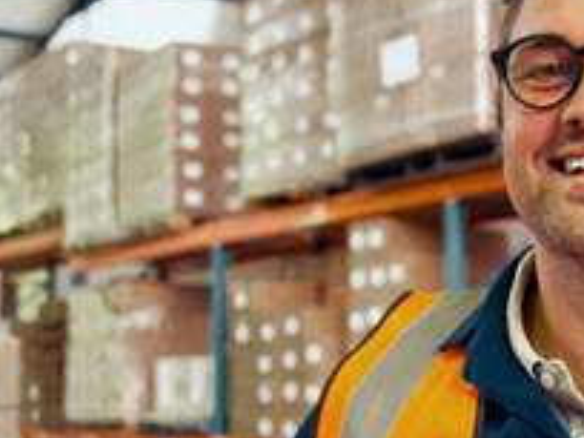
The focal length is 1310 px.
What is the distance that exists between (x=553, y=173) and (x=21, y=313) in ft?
35.7

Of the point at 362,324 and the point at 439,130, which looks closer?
the point at 439,130

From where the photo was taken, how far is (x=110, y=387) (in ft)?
30.3

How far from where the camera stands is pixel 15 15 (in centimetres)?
1695

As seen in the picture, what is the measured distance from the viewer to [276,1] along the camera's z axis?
7188 millimetres

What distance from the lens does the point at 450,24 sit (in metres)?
5.45

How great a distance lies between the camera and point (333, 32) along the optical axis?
6.35 meters

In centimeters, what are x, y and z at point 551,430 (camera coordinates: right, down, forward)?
(28, 23, 139)

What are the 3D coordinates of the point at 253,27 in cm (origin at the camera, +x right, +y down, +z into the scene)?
(-20, -106, 746)

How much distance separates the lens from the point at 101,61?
9.13 meters

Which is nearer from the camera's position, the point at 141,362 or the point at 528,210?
the point at 528,210

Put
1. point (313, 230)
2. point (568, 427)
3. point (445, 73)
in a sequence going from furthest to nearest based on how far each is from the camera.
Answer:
point (313, 230) > point (445, 73) > point (568, 427)

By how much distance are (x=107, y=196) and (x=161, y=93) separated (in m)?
1.07

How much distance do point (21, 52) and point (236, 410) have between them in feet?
38.5

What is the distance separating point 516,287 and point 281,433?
5.70 m

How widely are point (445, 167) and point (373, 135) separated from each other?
15.8 inches

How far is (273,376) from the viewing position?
288 inches

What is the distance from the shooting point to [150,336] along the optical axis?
9.14 metres

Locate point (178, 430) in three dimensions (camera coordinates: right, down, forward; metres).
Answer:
(-0.72, 1.36, 8.47)

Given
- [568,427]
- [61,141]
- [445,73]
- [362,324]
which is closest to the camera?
[568,427]

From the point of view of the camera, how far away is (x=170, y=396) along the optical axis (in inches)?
339

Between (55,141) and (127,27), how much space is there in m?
4.76

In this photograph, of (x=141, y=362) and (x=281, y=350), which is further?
(x=141, y=362)
